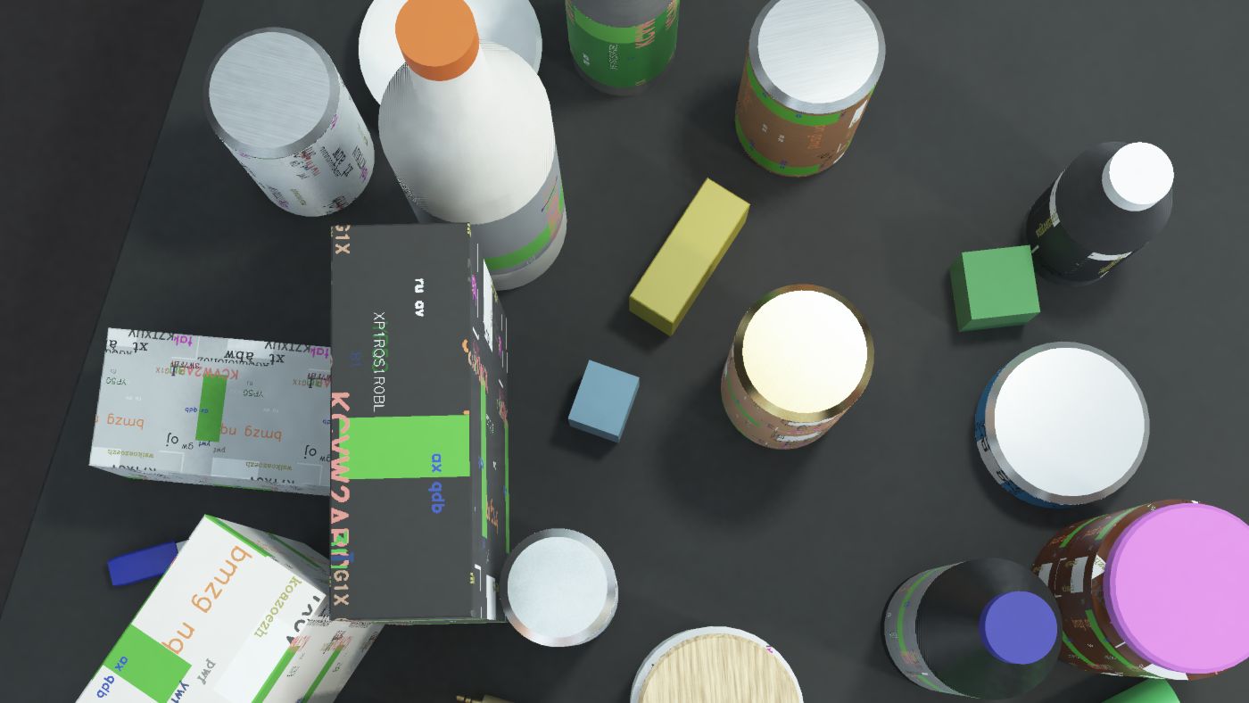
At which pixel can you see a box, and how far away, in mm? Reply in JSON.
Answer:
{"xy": [214, 411], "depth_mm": 845}

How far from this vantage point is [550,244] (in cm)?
89.1

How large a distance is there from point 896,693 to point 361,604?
0.33 m

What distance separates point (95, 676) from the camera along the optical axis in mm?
681

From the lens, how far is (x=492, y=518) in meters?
0.79

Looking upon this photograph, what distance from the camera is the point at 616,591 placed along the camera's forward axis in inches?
30.31

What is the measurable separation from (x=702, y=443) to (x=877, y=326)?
114mm

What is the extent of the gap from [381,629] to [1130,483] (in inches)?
15.91

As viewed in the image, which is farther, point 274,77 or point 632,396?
point 632,396

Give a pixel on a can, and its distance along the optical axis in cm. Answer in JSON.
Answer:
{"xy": [558, 588], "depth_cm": 76.6}

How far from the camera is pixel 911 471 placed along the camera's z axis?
2.982 ft

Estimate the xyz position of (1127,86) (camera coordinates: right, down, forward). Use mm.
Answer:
(278, -146, 944)

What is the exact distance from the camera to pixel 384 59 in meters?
0.94

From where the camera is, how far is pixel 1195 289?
0.93 metres

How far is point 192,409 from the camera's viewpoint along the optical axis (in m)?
0.84

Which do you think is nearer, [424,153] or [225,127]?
[424,153]

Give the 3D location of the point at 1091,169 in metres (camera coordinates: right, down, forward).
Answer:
(0.226, -0.088, 0.825)

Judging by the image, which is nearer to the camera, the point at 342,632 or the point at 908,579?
the point at 342,632

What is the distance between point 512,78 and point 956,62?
32.8cm
